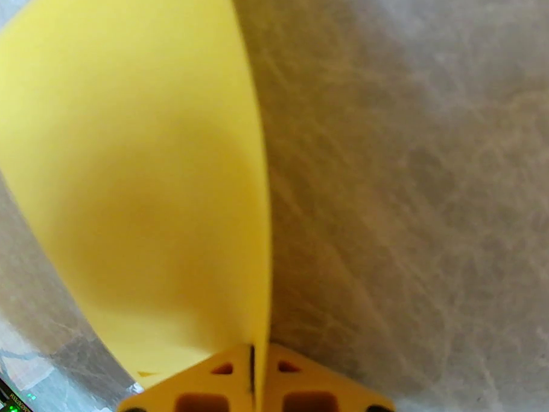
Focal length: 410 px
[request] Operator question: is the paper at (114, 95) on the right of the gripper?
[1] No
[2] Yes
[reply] [1]
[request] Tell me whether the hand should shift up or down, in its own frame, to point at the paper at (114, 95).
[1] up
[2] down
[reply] [1]
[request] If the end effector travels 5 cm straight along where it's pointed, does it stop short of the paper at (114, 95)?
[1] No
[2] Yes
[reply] [1]
